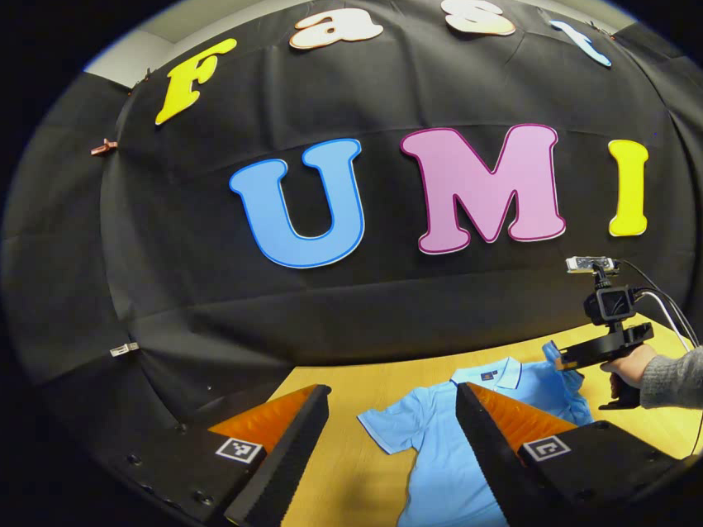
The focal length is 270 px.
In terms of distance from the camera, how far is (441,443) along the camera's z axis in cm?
33.3

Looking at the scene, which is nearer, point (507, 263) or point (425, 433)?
point (425, 433)

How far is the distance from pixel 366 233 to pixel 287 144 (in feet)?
0.956

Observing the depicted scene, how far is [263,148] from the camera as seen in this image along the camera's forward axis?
53.4 cm

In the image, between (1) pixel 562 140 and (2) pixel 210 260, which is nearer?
(1) pixel 562 140

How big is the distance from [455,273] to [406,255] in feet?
0.400

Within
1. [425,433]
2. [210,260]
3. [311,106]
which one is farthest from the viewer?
[210,260]

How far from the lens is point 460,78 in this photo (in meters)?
0.405

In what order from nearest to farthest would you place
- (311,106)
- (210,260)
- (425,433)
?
1. (425,433)
2. (311,106)
3. (210,260)

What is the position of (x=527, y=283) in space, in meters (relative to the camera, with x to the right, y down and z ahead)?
(0.417, 0.054, 0.528)

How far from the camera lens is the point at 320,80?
0.462 m

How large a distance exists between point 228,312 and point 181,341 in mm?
195

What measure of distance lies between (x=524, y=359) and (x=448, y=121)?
0.651 m

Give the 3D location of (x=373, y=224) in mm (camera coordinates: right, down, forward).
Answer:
(46, -95, 555)

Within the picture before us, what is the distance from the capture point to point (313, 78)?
46.1 cm

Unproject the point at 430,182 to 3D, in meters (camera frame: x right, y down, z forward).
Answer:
(0.158, -0.189, 0.502)

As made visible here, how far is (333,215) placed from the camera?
21.93 inches

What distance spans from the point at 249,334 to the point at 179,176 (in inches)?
21.26

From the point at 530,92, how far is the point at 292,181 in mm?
611

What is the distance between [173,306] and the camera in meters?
0.645

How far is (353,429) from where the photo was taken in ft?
1.413

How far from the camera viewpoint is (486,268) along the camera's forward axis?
0.542 meters

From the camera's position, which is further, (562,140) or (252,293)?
(252,293)
